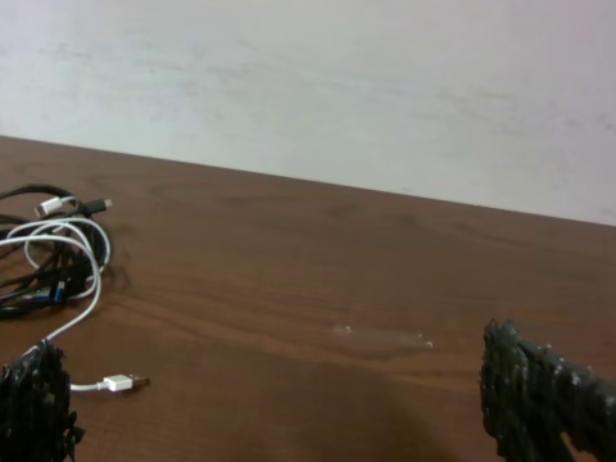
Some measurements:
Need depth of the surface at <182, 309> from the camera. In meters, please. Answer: It's 0.352 m away.
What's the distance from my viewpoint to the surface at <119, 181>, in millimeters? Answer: Maybe 546 mm.
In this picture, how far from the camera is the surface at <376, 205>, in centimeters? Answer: Somewhere near 57.6 cm.
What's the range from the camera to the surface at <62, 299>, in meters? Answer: The surface at <62, 299> sits about 0.328 m away.
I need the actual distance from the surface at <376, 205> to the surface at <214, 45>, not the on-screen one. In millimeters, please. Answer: Estimated: 305 mm.
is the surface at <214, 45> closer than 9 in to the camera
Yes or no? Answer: no
